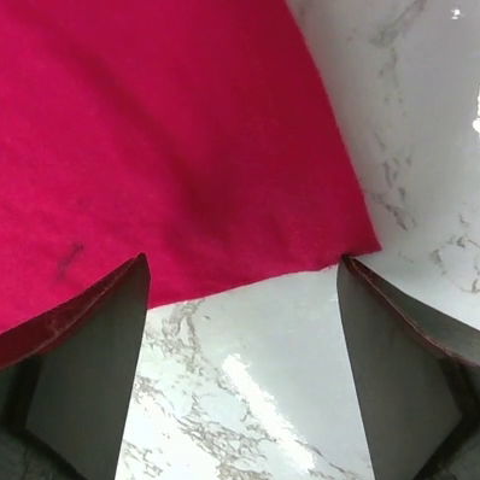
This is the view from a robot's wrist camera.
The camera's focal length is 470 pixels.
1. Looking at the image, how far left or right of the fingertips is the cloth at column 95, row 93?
4.4 cm left, roughly.
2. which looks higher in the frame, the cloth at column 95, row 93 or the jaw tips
In the frame, the cloth at column 95, row 93 appears higher than the jaw tips.
